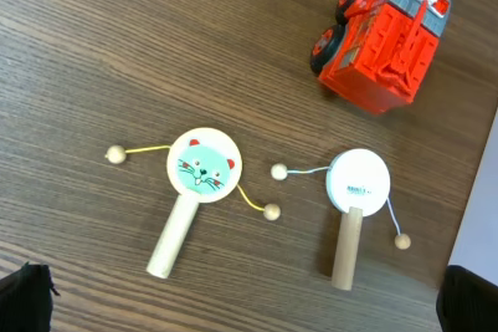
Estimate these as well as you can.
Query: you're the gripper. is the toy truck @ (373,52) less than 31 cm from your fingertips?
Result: yes
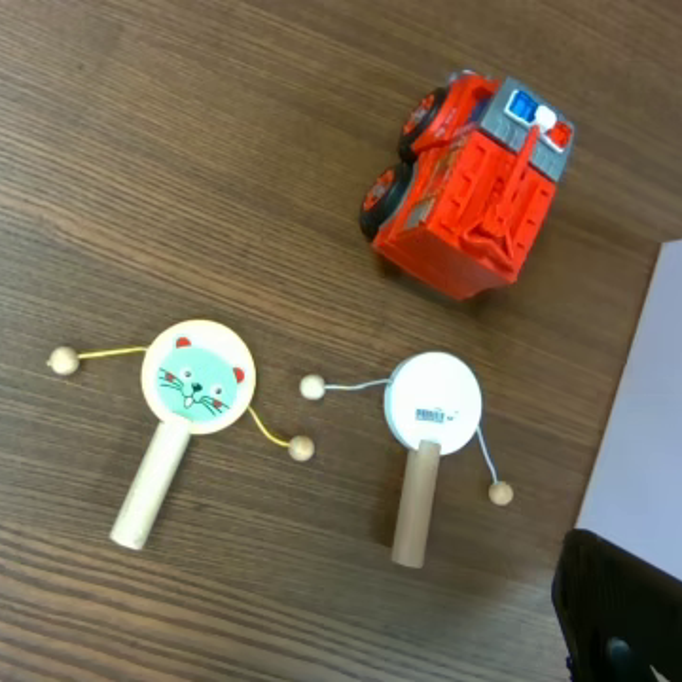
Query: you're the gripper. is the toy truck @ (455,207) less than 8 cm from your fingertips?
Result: no
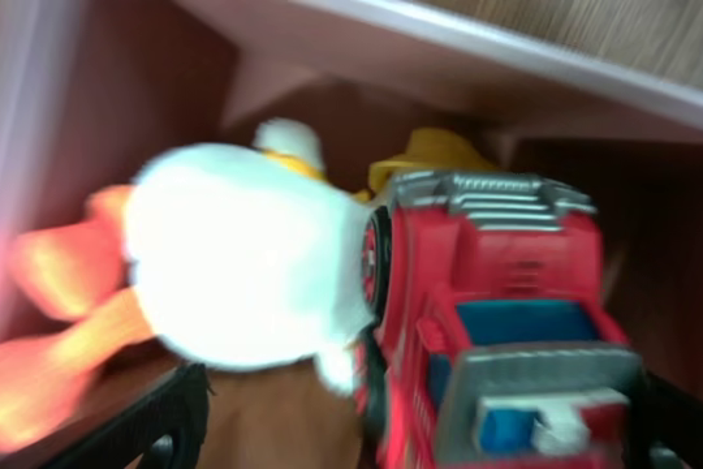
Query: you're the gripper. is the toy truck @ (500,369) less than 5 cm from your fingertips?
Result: yes
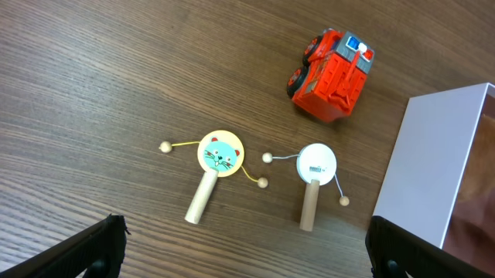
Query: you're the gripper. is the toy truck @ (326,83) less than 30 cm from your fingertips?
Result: yes
